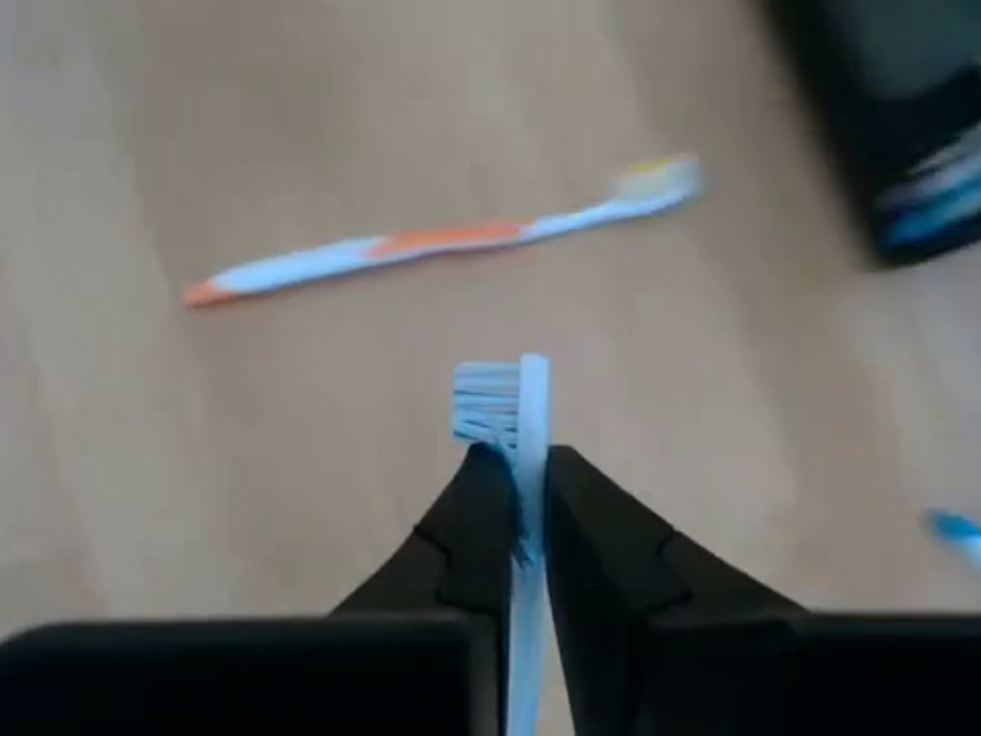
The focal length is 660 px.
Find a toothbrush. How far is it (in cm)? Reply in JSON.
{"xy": [659, 185], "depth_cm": 25.0}
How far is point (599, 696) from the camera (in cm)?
7.3
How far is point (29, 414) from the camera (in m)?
0.205
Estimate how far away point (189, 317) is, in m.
0.217
